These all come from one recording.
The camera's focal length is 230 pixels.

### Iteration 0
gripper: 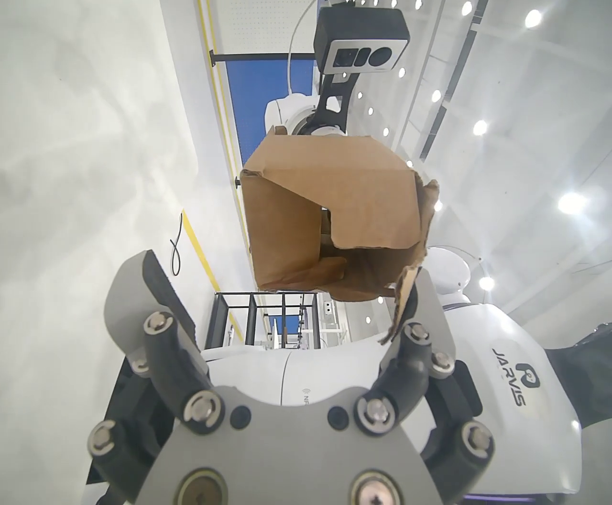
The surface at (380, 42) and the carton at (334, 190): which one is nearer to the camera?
carton at (334, 190)
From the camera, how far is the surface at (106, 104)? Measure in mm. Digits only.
237
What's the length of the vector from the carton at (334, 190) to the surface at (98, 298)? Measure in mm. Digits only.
281

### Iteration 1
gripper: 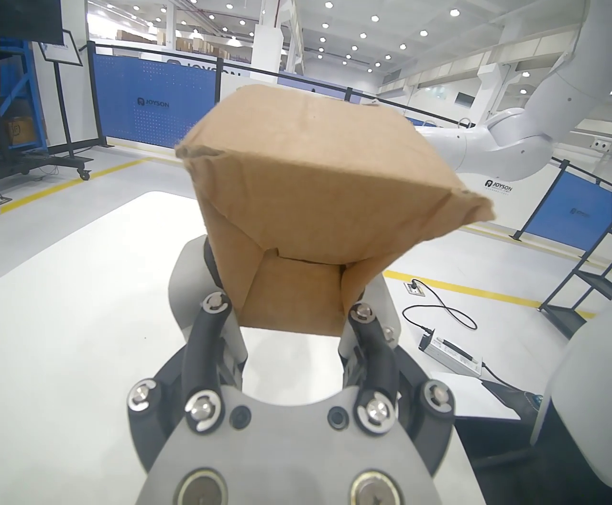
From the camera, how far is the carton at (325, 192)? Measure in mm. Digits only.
64

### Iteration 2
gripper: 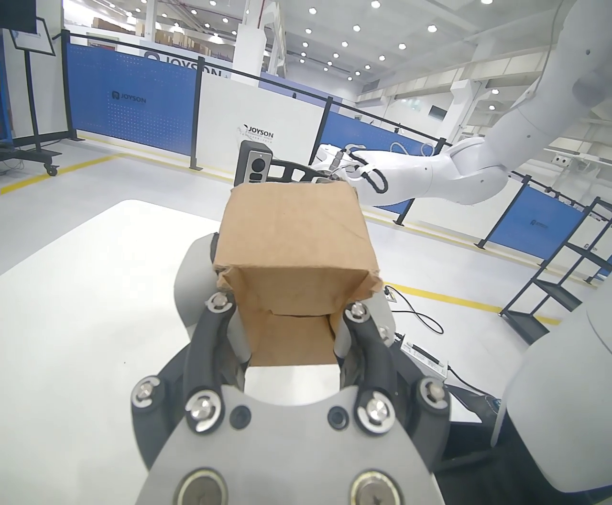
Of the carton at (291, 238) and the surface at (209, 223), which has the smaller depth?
carton at (291, 238)
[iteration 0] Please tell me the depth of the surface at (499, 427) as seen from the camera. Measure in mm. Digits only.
245
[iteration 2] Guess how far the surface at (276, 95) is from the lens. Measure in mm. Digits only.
2413
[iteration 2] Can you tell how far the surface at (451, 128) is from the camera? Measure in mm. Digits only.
3947
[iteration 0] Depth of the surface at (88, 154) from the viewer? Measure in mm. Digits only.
218
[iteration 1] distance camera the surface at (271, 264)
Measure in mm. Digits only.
93
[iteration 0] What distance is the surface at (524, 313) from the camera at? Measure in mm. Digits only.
3544
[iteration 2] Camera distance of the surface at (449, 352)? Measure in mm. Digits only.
1328
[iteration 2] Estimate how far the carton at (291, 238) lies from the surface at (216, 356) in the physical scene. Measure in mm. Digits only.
56
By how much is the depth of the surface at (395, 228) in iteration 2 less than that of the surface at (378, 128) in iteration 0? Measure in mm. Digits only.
3077
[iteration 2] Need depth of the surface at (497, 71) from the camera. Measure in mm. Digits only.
3501
